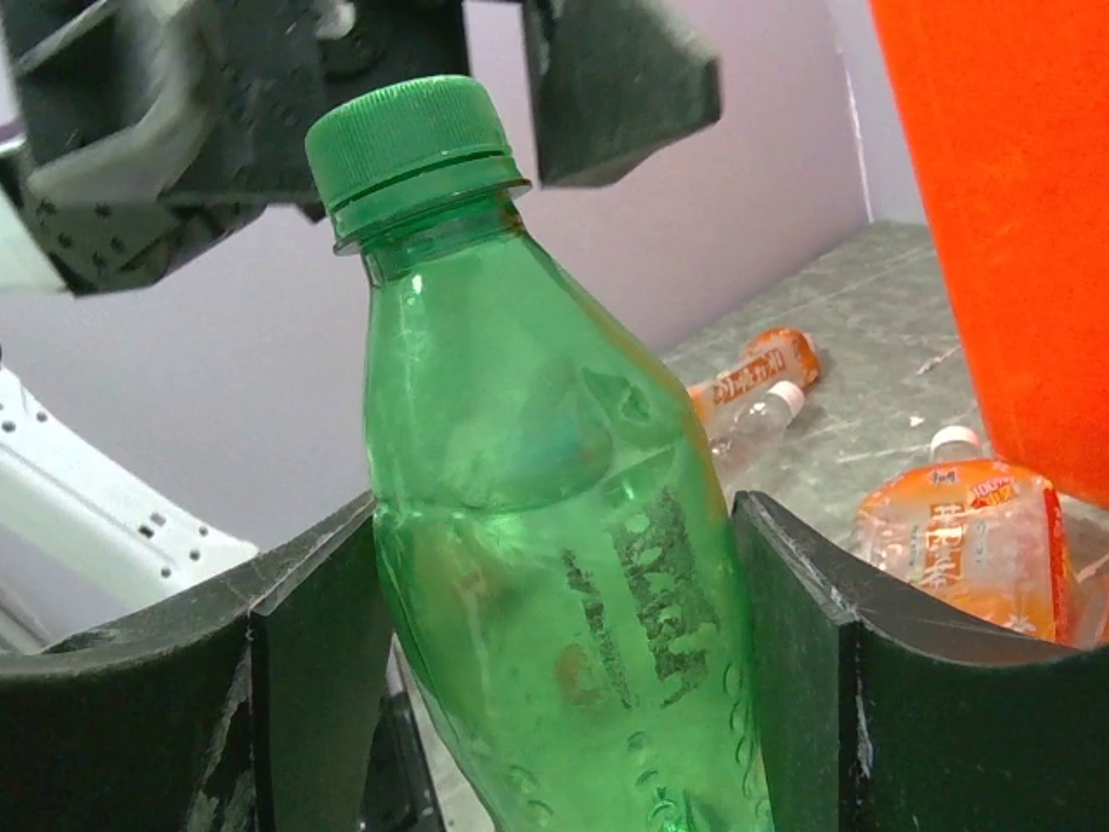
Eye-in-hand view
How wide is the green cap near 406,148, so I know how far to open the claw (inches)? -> 0.7 in.
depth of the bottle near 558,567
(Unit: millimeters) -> 103 mm.
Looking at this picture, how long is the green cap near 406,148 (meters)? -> 0.028 m.
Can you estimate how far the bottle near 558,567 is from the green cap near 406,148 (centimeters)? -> 6.1 cm.
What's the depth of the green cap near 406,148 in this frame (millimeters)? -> 102 mm.
